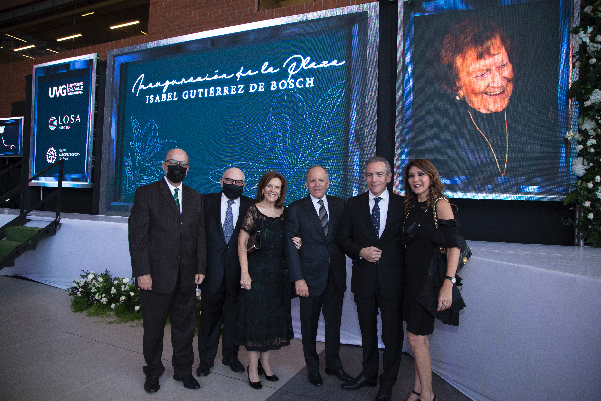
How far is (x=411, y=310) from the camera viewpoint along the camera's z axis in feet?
7.29

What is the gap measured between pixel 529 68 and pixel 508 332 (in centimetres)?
287

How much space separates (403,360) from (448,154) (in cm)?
223

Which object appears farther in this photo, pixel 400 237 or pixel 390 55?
pixel 390 55

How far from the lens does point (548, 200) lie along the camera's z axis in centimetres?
359

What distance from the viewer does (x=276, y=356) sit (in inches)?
125

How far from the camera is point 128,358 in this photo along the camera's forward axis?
9.98 feet

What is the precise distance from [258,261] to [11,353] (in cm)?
238

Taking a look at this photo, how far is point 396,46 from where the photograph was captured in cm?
438

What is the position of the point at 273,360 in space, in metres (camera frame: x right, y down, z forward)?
(-0.23, 1.37, 3.07)

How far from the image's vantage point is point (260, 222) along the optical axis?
2516 millimetres

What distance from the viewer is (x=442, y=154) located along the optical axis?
4.01 m

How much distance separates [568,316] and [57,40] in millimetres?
9972

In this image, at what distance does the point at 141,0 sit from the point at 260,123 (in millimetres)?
4017

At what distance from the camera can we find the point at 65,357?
9.87ft

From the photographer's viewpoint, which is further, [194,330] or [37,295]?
[37,295]

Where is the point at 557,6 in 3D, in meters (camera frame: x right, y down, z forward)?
(2.61, -1.97, 3.62)

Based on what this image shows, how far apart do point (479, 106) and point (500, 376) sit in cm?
276

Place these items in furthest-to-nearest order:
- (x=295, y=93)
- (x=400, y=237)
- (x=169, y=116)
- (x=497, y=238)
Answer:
1. (x=169, y=116)
2. (x=295, y=93)
3. (x=497, y=238)
4. (x=400, y=237)

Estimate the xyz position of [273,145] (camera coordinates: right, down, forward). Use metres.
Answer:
(-0.37, -0.76, 4.90)

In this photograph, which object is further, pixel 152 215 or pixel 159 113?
pixel 159 113

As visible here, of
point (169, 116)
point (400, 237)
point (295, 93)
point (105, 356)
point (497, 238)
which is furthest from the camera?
point (169, 116)

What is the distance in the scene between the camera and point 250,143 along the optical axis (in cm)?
508
